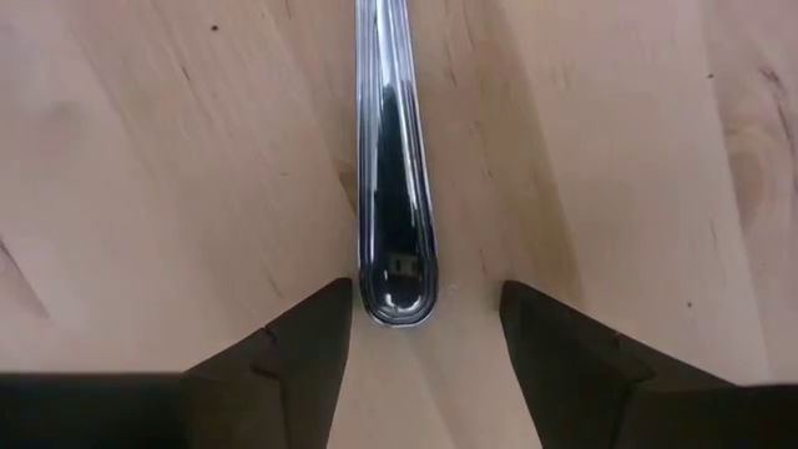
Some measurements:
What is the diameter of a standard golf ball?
A standard golf ball is about 43 millimetres in diameter.
Is the point located at (389,162) to the gripper's left or to its right?
Left.
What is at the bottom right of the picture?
It is a black gripper finger.
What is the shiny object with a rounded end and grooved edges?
It looks like the metal handle of a piece of cutlery.
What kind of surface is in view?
A light wooden surface
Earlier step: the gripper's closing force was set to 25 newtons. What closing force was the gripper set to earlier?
The closing force was set to 25 newtons.
